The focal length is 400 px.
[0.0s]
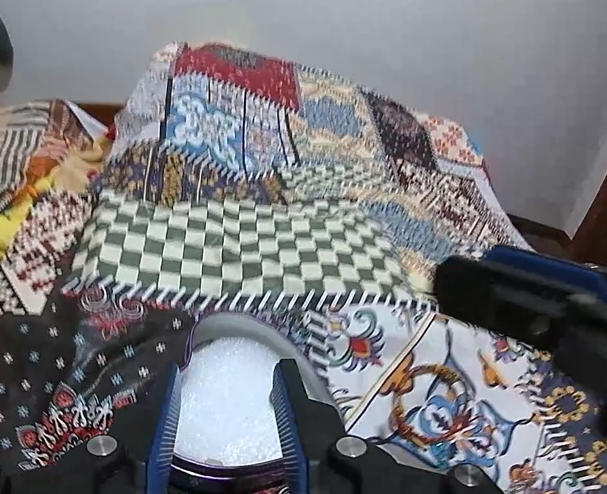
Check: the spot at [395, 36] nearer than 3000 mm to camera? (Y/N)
Y
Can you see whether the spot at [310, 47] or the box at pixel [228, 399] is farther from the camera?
the spot at [310, 47]
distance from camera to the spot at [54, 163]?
about 702 mm
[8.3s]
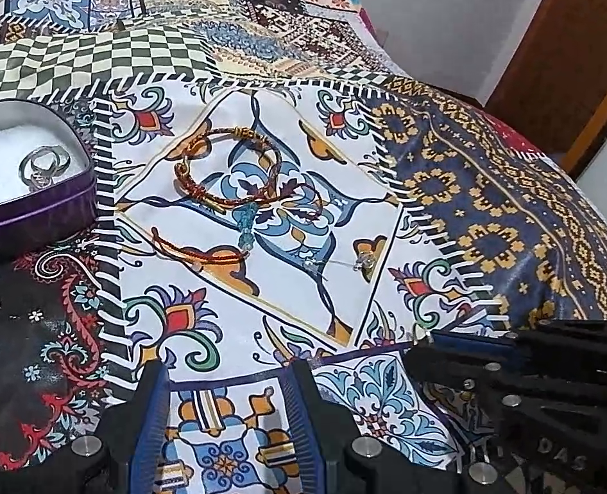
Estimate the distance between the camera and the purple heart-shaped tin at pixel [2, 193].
about 140 mm
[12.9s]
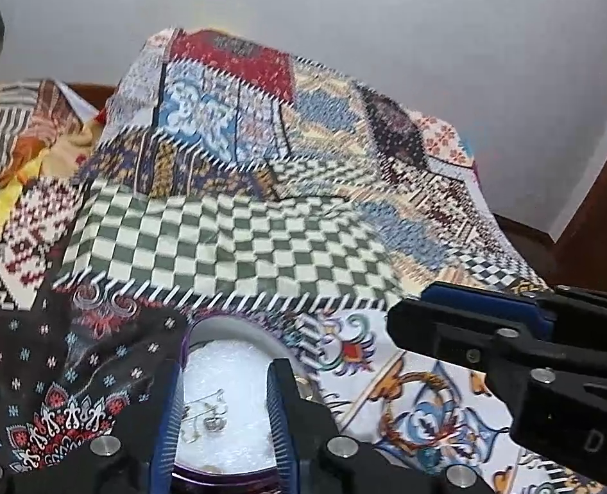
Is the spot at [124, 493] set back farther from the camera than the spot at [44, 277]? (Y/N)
N
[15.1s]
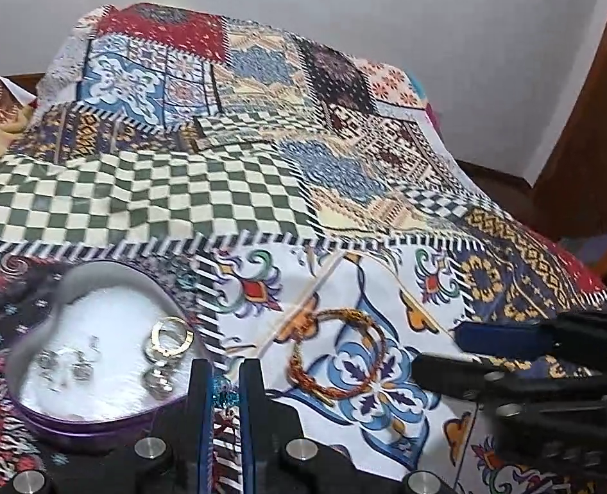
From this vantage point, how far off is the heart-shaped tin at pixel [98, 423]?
about 132 mm
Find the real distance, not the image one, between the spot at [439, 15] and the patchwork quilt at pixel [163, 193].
about 1630 mm
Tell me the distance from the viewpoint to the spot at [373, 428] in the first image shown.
about 221 mm
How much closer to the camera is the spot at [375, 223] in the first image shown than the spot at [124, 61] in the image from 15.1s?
120 mm
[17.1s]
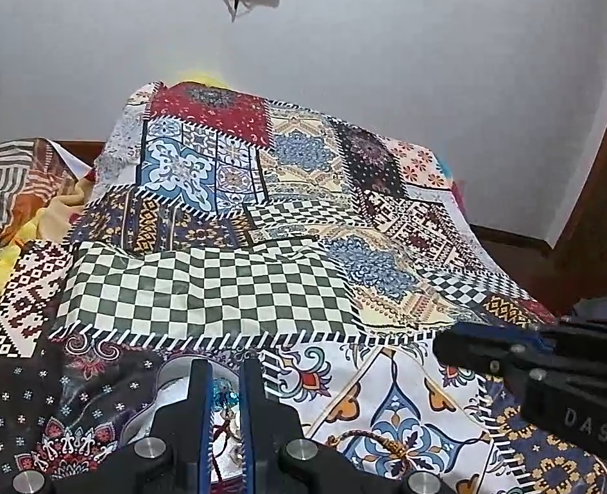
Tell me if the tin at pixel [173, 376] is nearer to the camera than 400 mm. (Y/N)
Y
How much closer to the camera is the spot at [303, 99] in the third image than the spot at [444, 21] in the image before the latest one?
725 mm
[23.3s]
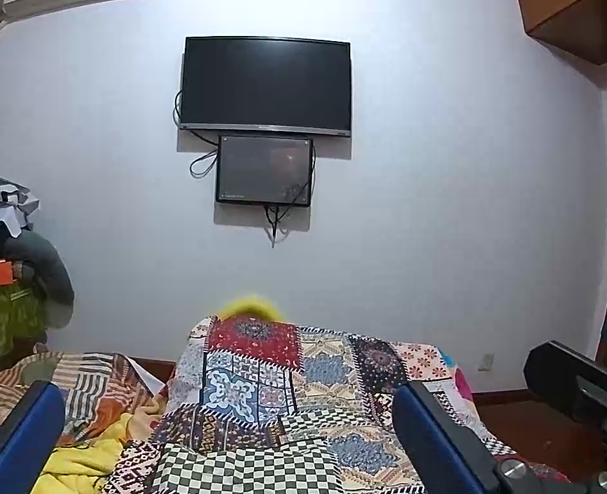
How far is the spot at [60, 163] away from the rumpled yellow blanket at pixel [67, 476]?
about 1566 mm
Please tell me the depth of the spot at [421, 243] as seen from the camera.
about 1776 mm
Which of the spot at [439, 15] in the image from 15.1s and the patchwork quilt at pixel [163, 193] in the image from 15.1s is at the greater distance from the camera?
the spot at [439, 15] in the image from 15.1s
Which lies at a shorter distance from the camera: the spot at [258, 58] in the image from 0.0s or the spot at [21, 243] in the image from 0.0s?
the spot at [21, 243] in the image from 0.0s
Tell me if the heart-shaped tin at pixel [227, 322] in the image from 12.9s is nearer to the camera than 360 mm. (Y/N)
Y
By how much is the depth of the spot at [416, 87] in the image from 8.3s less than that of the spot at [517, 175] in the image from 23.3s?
1425 mm
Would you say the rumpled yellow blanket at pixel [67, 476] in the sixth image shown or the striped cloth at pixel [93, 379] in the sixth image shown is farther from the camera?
the striped cloth
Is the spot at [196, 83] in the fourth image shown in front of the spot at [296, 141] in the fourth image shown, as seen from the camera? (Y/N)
N
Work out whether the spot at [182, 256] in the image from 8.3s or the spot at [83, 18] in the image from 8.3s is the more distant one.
the spot at [83, 18] in the image from 8.3s
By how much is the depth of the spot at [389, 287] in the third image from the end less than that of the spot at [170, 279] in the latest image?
1422 mm
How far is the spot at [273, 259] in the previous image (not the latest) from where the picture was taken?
about 389 mm
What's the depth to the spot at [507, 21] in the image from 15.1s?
about 1451 mm
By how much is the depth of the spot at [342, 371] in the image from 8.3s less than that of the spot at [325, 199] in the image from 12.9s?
271 mm
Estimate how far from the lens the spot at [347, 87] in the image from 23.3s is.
about 1614 mm
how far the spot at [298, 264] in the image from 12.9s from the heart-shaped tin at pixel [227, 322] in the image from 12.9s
about 86 mm
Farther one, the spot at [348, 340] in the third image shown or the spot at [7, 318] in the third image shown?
the spot at [348, 340] in the third image shown
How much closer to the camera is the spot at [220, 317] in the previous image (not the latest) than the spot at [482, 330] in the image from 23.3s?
1553 mm
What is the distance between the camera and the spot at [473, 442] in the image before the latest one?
about 286 mm
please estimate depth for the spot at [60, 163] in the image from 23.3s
about 1570 mm
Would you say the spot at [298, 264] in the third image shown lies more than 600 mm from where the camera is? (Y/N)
N
